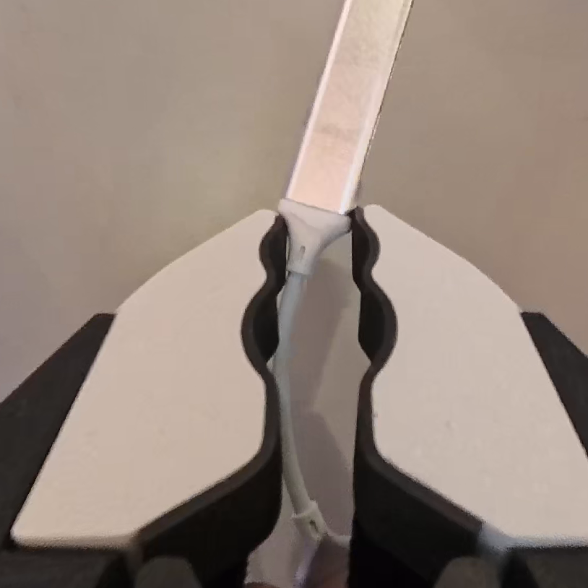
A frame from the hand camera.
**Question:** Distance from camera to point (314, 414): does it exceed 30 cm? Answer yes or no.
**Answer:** No

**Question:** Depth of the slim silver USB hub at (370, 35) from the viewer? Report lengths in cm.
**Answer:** 12.5 cm

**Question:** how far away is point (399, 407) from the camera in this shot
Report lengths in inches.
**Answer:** 3.1 in

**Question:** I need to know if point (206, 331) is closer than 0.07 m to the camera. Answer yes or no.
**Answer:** No

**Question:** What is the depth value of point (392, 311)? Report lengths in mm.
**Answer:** 94 mm

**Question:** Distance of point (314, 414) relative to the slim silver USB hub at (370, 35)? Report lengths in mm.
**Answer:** 129 mm

